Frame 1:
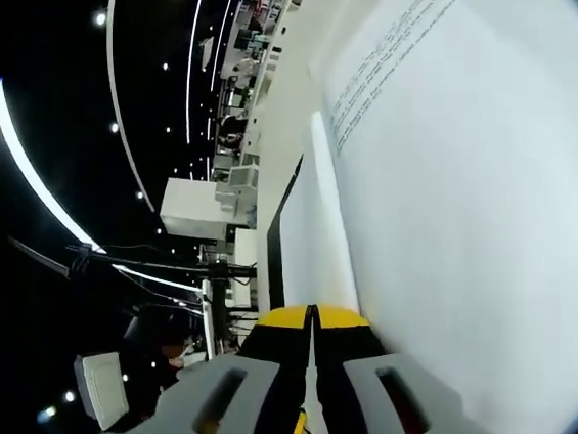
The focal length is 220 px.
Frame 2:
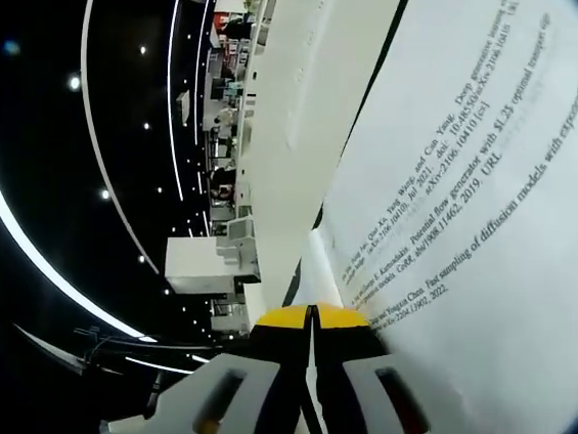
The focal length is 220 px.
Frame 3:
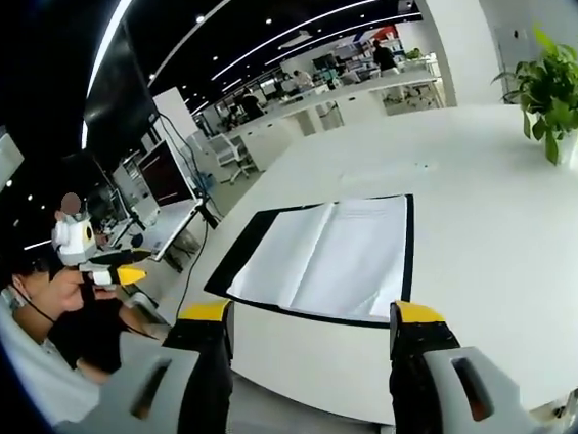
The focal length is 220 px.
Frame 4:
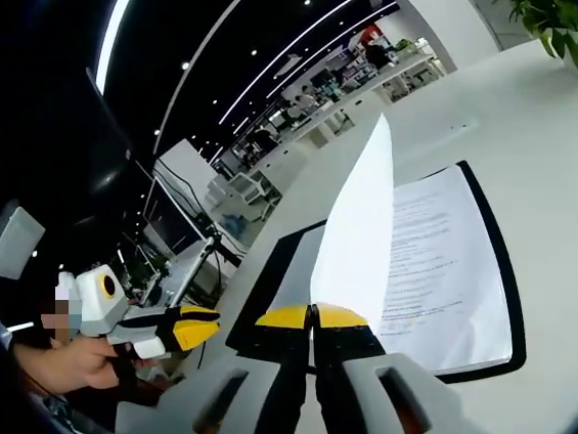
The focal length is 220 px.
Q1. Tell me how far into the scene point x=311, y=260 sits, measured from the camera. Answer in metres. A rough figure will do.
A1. From the look of it, point x=311, y=260 is 0.4 metres from the camera.

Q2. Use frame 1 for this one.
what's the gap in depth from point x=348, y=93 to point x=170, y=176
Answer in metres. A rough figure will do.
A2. Behind point x=348, y=93, at a greater camera distance, sits point x=170, y=176, by 4.3 metres.

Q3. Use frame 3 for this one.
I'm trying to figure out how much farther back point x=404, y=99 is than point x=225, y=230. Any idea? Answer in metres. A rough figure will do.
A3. Relative to point x=225, y=230, point x=404, y=99 is further back by 2.7 metres.

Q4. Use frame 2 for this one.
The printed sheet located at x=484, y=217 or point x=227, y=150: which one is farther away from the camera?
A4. Of the two, the printed sheet located at x=484, y=217 and point x=227, y=150, the farther is point x=227, y=150.

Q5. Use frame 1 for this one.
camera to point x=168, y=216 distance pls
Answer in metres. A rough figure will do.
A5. Point x=168, y=216 appears at a camera distance of 4.1 metres.

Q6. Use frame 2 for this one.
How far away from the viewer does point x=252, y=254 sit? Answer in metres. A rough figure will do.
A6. The scene depth at point x=252, y=254 is 3.8 metres.

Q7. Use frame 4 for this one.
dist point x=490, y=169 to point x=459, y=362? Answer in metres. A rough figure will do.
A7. Going straight from point x=490, y=169 to point x=459, y=362 covers 0.3 metres.

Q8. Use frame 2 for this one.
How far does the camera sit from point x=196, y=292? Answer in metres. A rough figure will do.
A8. Along the camera's viewing axis, point x=196, y=292 is 4.4 metres out.

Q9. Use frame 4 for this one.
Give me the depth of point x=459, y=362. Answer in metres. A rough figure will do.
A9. Seen from the camera, point x=459, y=362 lies at a depth of 0.1 metres.

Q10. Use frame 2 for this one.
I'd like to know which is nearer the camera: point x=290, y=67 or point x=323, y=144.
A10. Of point x=290, y=67 and point x=323, y=144, the lower depth value goes to point x=323, y=144.

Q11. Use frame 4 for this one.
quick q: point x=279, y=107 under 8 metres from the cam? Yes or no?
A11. yes

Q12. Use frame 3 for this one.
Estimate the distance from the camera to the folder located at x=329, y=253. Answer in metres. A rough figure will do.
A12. The scene depth at the folder located at x=329, y=253 is 0.4 metres.

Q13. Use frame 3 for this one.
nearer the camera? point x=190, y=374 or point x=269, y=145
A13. Checking point x=190, y=374 against point x=269, y=145, the one with less depth is point x=190, y=374.

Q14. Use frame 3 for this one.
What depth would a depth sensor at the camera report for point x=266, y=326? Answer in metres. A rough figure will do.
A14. Relative to the camera, point x=266, y=326 sits at a depth of 0.4 metres.

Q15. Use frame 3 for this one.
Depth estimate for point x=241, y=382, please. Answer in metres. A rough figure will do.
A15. The camera sees point x=241, y=382 at a depth of 0.3 metres.

